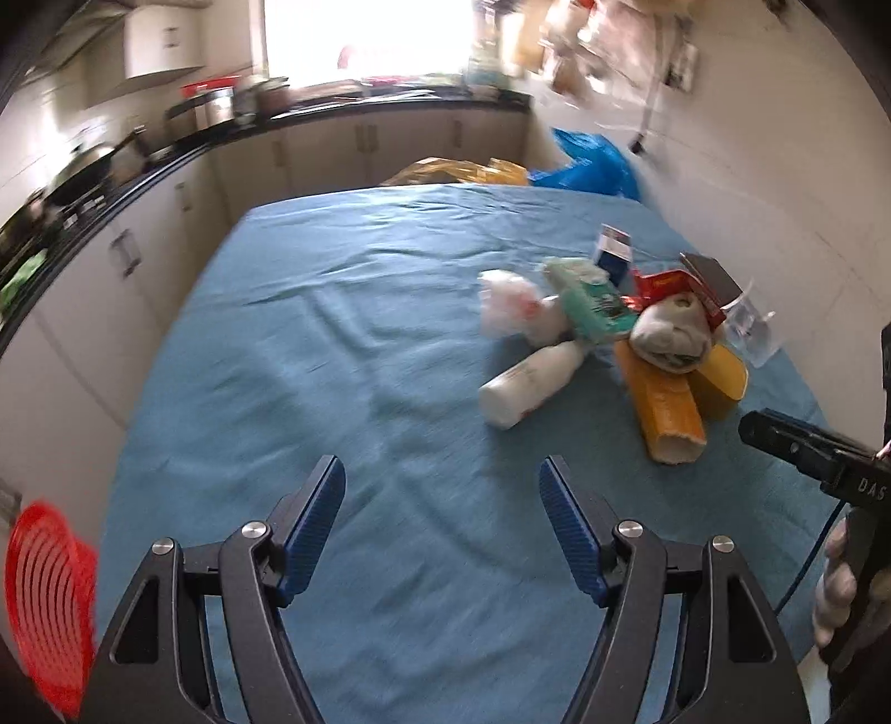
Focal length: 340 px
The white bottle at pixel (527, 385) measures 2.8 cm across.
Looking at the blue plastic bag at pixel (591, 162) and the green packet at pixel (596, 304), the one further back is the blue plastic bag.
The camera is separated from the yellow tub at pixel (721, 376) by 20.3 cm.
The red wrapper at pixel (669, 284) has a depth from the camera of 18.0 cm.
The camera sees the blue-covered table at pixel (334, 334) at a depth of 25.6 cm.
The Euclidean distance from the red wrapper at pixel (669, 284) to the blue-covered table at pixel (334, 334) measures 24.3 cm.
